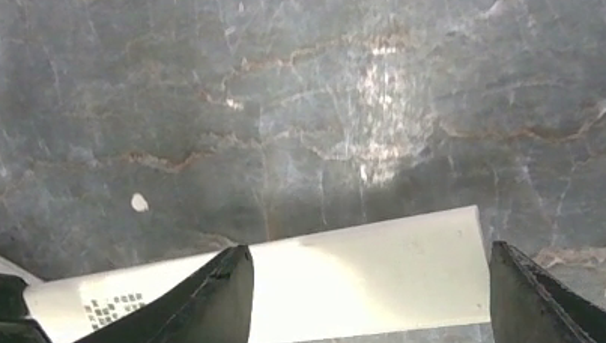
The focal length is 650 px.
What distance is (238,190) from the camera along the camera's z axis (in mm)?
215

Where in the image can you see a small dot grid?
(113, 310)

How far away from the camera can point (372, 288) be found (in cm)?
15.9

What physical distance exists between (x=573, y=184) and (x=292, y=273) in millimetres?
77

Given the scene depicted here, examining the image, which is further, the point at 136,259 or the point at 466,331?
the point at 136,259

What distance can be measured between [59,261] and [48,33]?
0.282 ft

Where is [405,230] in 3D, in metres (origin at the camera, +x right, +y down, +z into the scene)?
(0.025, 0.014, 0.152)

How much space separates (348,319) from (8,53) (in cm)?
16.7

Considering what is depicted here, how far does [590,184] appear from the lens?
0.162 m

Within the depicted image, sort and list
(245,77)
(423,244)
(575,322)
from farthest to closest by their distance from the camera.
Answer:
(245,77)
(423,244)
(575,322)

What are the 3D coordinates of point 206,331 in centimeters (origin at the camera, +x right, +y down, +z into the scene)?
(-1.6, 2.7, 10.9)

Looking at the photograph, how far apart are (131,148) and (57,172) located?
0.038 m

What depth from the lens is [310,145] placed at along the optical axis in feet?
0.653

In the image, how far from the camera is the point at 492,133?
0.172 meters

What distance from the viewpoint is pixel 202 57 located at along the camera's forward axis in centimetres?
21.1

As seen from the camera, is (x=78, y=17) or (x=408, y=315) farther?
(x=78, y=17)

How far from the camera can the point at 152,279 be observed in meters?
0.192

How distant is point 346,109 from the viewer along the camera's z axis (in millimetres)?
191
